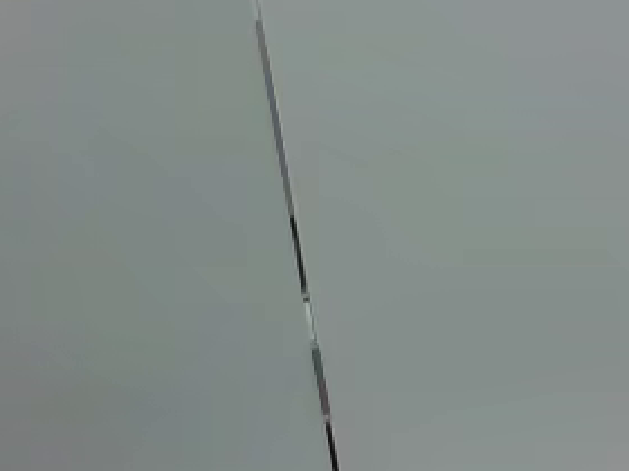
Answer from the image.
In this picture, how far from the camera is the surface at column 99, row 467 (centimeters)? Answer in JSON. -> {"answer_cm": 81.6}
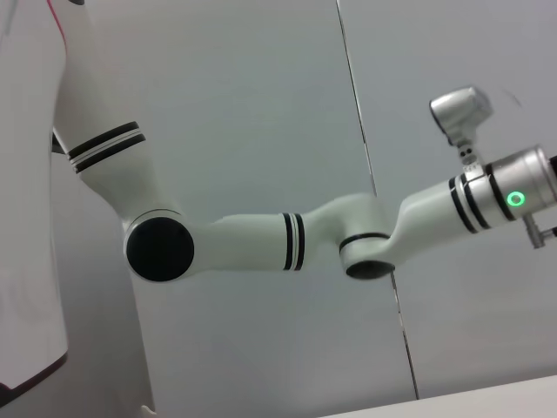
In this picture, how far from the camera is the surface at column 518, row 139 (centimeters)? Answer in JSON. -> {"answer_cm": 79.6}
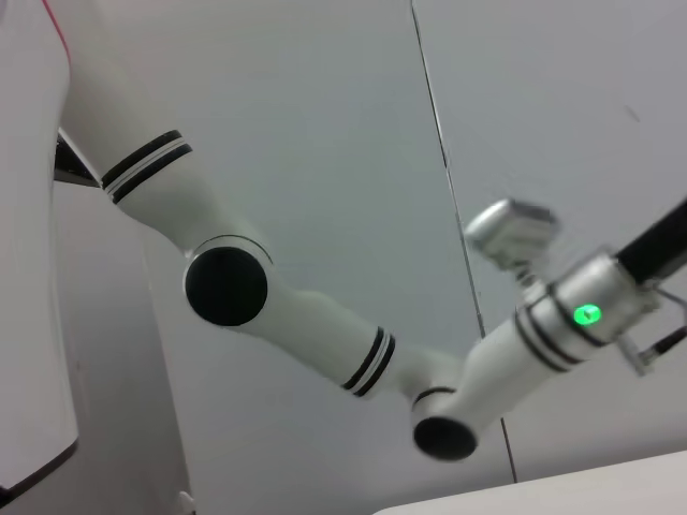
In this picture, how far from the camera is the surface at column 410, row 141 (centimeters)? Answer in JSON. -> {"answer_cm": 80.9}
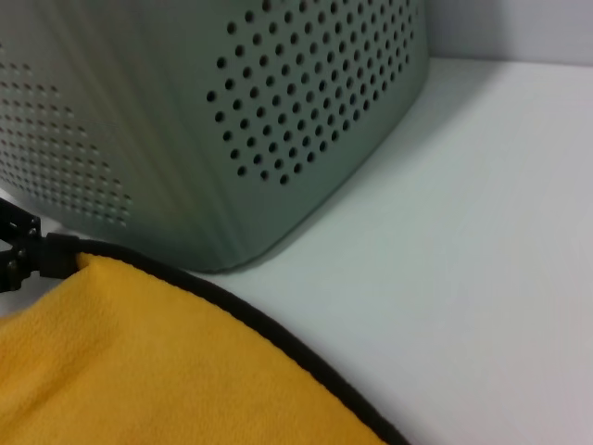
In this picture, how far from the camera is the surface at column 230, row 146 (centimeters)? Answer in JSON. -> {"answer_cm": 26.8}
